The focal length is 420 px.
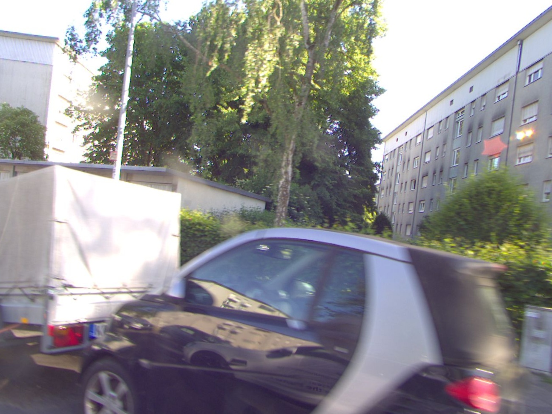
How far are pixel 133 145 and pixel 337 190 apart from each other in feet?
52.7

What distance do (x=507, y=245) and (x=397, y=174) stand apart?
55.2 m

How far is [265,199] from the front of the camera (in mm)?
20169

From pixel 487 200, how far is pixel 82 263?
19.7ft

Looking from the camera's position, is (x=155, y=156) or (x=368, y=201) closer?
(x=368, y=201)

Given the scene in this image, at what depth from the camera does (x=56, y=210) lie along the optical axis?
9.96 feet

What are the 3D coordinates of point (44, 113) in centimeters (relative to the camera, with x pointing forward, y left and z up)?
(4257, 2301, 893)

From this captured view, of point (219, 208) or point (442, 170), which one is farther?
point (442, 170)

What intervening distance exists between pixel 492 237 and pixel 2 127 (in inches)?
1421

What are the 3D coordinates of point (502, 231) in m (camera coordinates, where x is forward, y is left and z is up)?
(6.33, -3.43, -0.35)

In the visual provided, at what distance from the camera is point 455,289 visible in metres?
1.78

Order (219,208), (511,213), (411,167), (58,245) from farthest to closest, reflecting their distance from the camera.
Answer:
(411,167)
(219,208)
(511,213)
(58,245)

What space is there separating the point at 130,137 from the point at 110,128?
148cm

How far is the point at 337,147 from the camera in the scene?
3081 centimetres

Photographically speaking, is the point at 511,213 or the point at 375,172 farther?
the point at 375,172

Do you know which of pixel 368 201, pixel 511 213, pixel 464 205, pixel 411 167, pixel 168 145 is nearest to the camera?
pixel 511 213

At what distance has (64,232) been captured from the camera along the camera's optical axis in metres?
3.06

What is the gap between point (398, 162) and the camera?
59.6m

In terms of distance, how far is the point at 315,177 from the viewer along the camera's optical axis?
988 inches

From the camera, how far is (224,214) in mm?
16738

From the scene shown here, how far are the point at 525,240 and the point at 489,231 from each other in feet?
1.63

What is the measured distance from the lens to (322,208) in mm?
25734

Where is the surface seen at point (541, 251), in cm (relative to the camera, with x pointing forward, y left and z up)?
(558, -356, -57)
